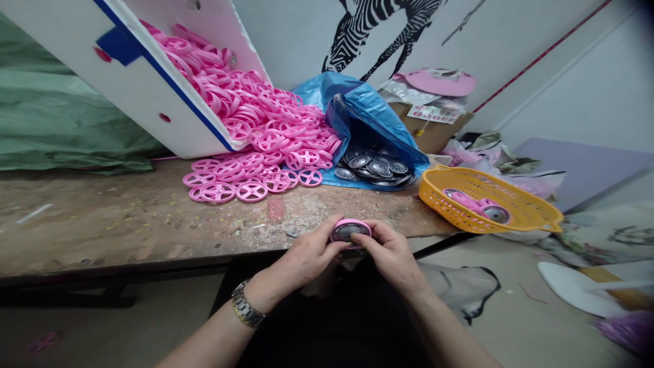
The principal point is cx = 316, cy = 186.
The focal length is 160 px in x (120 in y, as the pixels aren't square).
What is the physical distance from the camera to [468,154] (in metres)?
1.10

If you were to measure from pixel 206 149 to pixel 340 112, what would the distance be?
13.97 inches

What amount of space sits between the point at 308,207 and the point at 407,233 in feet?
0.72

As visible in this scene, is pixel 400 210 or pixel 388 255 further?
pixel 400 210

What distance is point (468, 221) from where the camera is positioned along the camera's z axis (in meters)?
0.32

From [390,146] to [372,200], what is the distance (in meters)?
0.27

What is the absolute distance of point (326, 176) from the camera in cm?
45.4

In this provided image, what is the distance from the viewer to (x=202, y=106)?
1.041 ft

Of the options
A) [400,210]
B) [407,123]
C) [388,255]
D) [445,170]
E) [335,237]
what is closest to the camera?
[388,255]

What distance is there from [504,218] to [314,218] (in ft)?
1.42

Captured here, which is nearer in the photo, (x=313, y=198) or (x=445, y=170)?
(x=313, y=198)

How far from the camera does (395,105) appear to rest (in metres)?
0.97

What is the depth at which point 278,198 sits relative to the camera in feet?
1.24

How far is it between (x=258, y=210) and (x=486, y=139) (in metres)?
2.06

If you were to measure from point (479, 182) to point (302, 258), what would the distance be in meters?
0.55

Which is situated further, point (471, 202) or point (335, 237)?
point (471, 202)

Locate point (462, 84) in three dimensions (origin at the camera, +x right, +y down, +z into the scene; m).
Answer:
(0.791, -0.734, 0.882)

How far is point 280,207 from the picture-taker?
355mm

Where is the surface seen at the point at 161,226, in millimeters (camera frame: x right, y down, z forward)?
(-275, 94, 286)

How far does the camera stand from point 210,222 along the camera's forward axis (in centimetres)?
30.2

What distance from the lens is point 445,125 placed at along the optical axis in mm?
983

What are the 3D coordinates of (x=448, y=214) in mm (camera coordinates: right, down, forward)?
(283, 81, 351)

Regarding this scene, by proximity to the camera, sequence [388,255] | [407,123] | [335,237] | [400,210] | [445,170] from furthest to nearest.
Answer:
1. [407,123]
2. [445,170]
3. [400,210]
4. [335,237]
5. [388,255]
